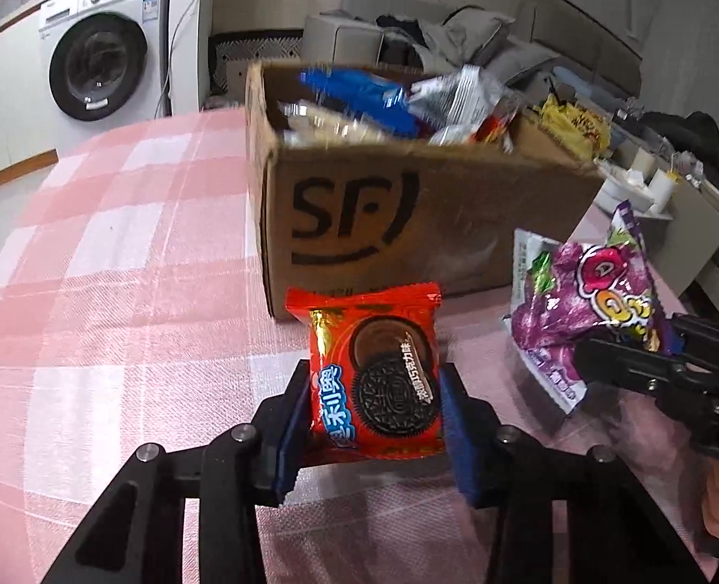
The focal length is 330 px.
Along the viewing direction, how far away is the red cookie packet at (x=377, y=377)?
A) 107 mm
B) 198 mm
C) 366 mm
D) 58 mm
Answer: A
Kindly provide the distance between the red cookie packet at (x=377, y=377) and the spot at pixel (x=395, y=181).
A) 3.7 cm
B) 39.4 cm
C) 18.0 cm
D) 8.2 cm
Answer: D
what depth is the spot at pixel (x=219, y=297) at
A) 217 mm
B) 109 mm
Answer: A
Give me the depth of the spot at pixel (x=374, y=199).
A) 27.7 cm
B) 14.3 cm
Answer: B
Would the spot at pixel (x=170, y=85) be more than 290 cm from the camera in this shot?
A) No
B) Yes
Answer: A
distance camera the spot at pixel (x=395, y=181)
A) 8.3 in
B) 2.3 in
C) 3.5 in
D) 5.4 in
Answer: D
